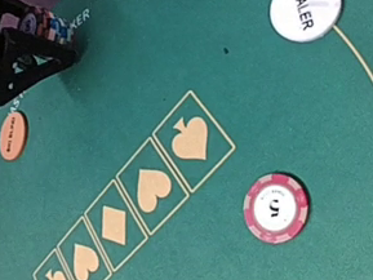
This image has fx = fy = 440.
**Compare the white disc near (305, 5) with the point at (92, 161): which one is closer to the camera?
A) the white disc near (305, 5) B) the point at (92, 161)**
A

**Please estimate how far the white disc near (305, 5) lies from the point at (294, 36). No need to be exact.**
2 cm

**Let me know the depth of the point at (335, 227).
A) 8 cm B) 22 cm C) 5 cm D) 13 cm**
B

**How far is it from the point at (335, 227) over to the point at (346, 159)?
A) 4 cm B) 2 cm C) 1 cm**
A

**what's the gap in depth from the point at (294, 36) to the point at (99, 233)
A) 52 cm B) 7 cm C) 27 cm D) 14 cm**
B

